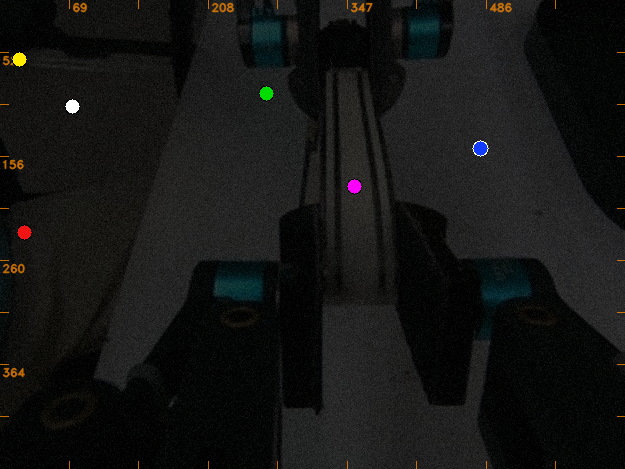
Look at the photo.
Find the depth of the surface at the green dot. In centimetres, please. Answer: Roughly 37.1 cm.
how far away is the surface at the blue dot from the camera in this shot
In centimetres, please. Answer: Roughly 33.6 cm.
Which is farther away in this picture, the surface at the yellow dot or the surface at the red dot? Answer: The surface at the yellow dot.
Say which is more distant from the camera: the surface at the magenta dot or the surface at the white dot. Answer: The surface at the white dot.
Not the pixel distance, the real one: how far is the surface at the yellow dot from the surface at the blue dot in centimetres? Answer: Roughly 166.5 cm.
